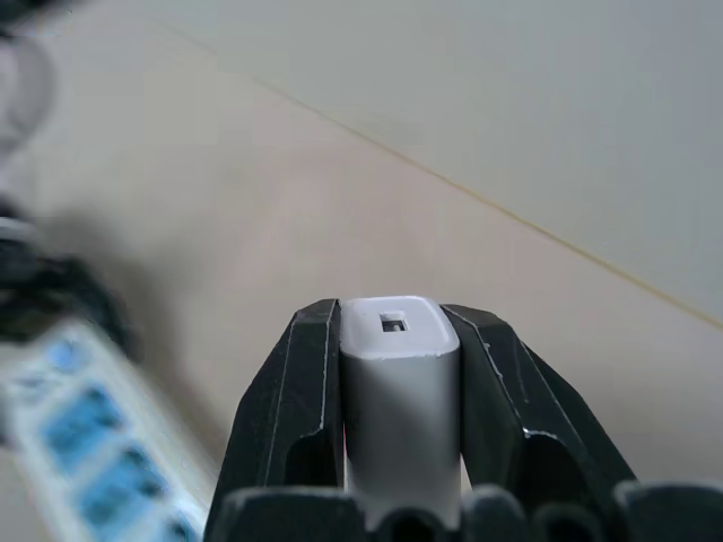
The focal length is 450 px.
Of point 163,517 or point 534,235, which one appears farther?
point 534,235

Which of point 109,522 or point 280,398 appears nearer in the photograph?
point 280,398

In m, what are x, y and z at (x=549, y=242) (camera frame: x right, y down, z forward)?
(0.112, -0.017, 0.257)

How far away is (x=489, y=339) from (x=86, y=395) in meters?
0.220

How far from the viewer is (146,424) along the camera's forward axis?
206 mm

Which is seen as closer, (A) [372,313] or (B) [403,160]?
(A) [372,313]

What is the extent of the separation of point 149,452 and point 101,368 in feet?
0.190

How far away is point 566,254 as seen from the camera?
251 mm

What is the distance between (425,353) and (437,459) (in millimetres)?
21

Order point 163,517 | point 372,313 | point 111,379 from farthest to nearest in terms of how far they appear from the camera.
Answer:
1. point 111,379
2. point 163,517
3. point 372,313

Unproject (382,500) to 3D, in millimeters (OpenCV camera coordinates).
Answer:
(5, 43, 83)

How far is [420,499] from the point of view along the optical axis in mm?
83

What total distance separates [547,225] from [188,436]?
0.737ft

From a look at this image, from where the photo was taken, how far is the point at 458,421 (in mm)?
80

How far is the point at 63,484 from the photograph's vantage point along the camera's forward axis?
0.197m

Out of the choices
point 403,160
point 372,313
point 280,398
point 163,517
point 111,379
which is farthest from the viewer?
point 403,160

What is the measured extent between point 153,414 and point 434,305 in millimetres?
172

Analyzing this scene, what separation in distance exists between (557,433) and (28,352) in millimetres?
278

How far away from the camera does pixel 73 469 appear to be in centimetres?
20.1

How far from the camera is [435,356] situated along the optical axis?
0.075 m

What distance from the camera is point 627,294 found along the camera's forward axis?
232mm

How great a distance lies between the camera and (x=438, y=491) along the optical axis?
0.083 meters

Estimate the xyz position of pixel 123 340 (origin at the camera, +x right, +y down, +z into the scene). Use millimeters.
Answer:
(-125, 38, 239)
